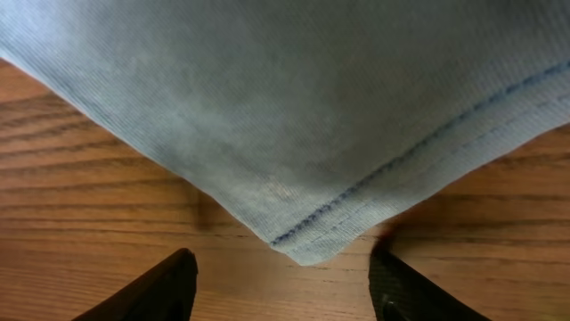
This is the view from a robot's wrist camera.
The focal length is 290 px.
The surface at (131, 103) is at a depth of 7.6 cm.
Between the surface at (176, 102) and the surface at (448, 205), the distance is 7.8 cm.
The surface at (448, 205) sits 7.9 cm from the camera.
